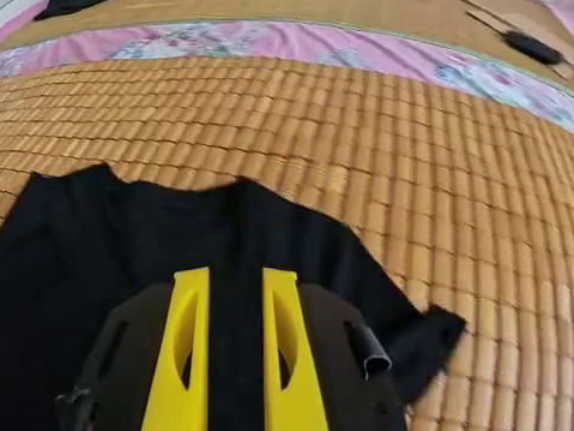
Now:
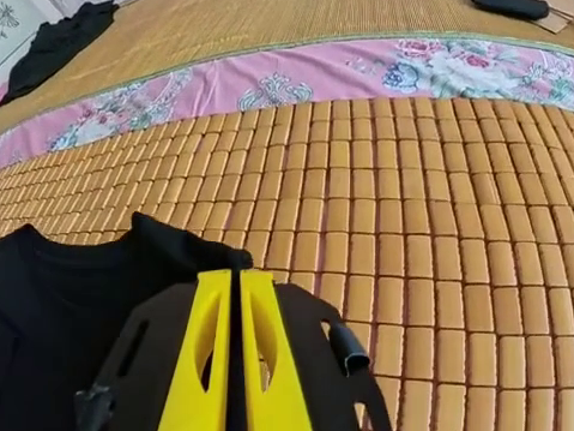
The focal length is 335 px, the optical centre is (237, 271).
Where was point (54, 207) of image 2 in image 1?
[121, 101]
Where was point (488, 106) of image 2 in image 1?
[509, 110]
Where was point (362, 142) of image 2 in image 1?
[420, 108]
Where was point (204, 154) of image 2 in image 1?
[289, 86]
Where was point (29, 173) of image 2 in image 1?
[85, 73]
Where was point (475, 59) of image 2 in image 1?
[502, 78]
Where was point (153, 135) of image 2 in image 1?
[234, 63]
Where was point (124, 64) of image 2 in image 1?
[188, 5]
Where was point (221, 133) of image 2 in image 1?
[303, 75]
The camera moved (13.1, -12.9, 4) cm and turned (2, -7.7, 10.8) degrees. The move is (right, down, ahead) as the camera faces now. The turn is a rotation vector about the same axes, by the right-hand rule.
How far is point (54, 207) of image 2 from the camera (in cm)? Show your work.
Same point in image 1: (121, 101)
Lens distortion: too large to triangulate
Depth: about 50.8 cm
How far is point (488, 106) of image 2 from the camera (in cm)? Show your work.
Same point in image 1: (509, 110)
Lens distortion: too large to triangulate
Depth: about 31.4 cm
